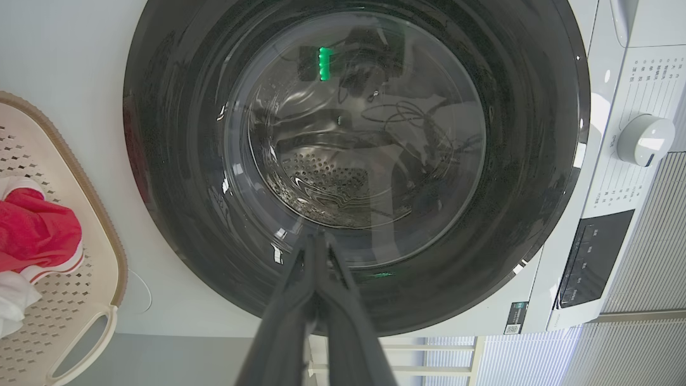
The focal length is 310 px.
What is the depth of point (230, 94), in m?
0.32
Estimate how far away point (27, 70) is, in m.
0.32
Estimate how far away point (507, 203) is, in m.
0.32
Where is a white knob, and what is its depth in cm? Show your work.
Pixel: (647, 137)
Opposite edges: (638, 165), (652, 115)
Apparent size = sqrt((652 - 638)^2 + (165 - 115)^2) = 52 px
True size ≈ 4.8 cm
Depth = focal length * true size / apparent size = 310 * 4.8 / 52 = 28.6 cm
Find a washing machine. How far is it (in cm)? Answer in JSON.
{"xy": [416, 109], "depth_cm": 32.5}
